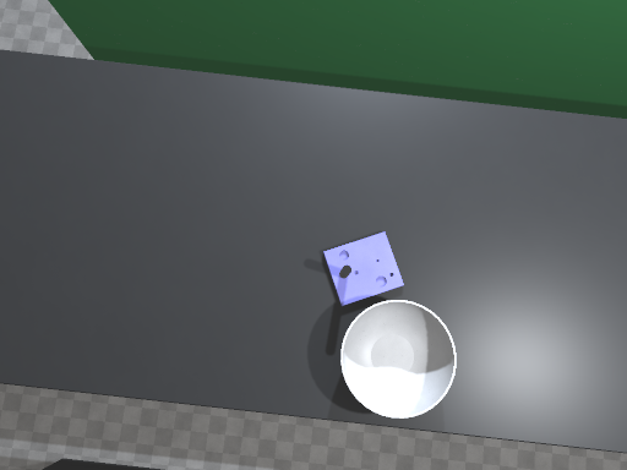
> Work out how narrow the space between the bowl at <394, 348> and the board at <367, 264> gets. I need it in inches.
1.2 inches
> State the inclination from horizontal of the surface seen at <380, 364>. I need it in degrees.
0 deg
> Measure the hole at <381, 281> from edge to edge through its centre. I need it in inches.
0.7 inches
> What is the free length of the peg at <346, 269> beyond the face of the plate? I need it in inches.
2.2 inches
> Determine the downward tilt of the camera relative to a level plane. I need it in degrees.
80 deg
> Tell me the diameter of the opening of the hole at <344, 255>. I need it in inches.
0.6 inches
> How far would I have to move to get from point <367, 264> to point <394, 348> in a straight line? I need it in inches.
5.1 inches
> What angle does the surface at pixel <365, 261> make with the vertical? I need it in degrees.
90 deg
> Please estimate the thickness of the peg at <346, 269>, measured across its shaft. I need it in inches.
0.5 inches
